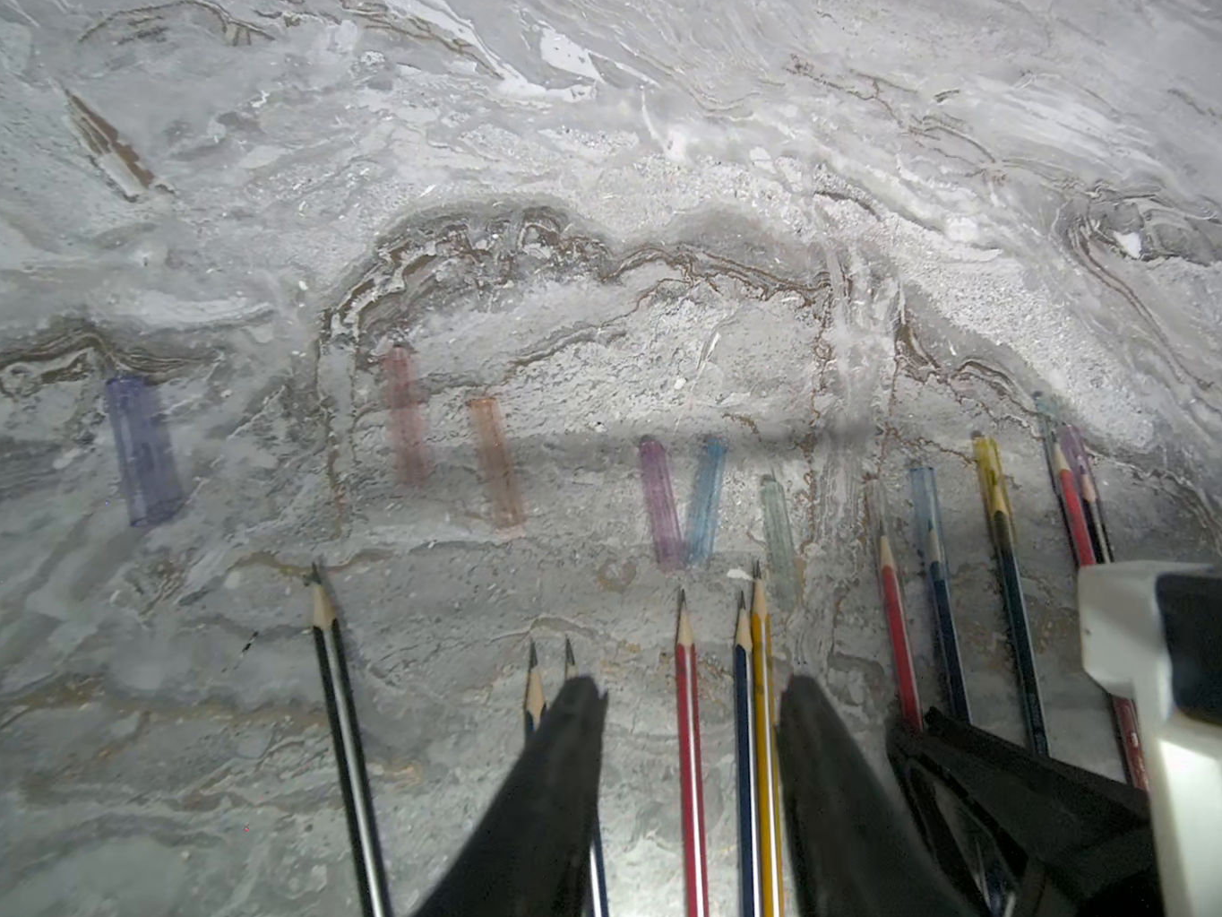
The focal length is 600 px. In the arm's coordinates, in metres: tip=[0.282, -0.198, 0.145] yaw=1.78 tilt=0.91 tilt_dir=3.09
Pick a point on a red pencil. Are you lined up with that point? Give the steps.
Red pencil: pixel (690, 752)
Spot straight below the gripper: (579, 682)
Offset right in the image ≈ 0.040 m
Offset up in the image ≈ -0.021 m
Image right, in the arm's axes = (cos(yaw), sin(yaw)) = (cos(1.78), sin(1.78)) = (-0.208, 0.978)
Image up, in the arm's axes = (-sin(yaw), cos(yaw)) = (-0.978, -0.208)
Move = offset right × image right + offset up × image up = 0.040 × (-0.208, 0.978) + (-0.021) × (-0.978, -0.208) = (0.012, 0.043) m
New position = tip + move = (0.282, -0.198) + (0.012, 0.043) = (0.294, -0.155) m
Distance to move = √(0.012² + 0.043²) = 0.045 m
Lined up (within 0.02 m)? 0.045 ≥ 0.02, so no
